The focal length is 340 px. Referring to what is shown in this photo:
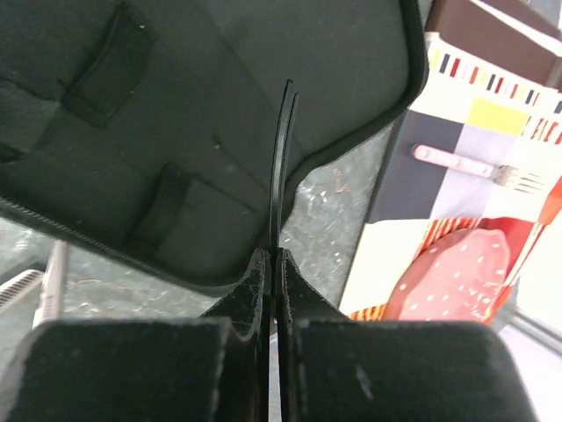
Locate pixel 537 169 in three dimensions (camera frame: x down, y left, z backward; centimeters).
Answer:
(-4.8, -29.2, -38.3)

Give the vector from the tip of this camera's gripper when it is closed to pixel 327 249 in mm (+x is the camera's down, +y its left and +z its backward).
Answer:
(9, -40, -126)

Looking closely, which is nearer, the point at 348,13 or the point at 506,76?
the point at 348,13

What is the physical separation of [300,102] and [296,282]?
0.413 feet

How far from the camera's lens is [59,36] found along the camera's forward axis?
0.131m

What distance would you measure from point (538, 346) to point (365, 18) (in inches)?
24.47

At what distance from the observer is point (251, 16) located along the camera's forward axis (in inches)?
6.75

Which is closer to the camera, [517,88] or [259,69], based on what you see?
[259,69]

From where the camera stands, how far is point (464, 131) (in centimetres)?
30.4

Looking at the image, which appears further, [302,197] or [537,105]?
[537,105]

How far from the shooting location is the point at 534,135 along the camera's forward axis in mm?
364

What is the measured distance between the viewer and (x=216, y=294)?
0.730ft

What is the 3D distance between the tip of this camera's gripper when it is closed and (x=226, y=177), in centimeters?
6.3

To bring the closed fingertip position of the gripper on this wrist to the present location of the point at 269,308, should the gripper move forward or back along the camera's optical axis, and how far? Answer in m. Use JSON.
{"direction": "back", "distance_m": 0.060}

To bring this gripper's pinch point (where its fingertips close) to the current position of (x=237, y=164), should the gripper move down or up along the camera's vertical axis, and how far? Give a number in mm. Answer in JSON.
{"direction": "up", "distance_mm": 47}

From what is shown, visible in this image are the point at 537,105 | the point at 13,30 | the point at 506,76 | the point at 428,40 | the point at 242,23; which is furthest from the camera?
the point at 537,105

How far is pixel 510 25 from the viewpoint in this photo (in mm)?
281

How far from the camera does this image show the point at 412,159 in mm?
281

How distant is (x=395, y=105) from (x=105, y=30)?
0.179 meters

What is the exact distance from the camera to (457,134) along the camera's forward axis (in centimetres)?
30.1

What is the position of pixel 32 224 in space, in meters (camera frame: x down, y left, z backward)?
(0.006, 0.114, -0.156)

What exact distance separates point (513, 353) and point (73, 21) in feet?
2.323

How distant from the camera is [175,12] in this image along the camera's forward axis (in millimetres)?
152

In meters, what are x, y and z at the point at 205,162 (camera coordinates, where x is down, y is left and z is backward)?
(-0.026, 0.039, -0.179)

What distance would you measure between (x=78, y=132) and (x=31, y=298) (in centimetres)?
9.5

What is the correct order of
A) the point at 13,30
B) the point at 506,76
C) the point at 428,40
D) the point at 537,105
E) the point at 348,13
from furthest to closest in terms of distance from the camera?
the point at 537,105 → the point at 506,76 → the point at 428,40 → the point at 348,13 → the point at 13,30

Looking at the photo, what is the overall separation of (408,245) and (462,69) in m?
0.158
